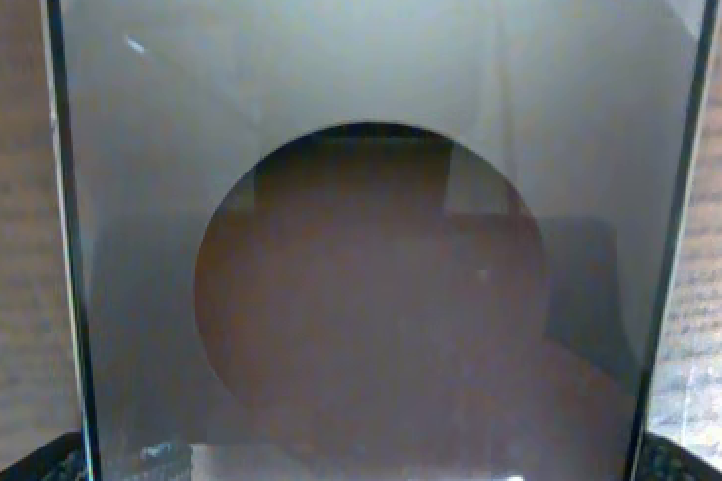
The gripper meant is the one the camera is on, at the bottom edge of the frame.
What's the left/right, up/down, in/out move that gets the jaws onto the phone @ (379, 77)?
A: right by 0.00 metres, up by 0.06 metres, forward by 0.01 metres
B: right by 0.00 metres, down by 0.06 metres, forward by 0.01 metres
-> A: right by 0.00 metres, up by 0.06 metres, forward by 0.01 metres
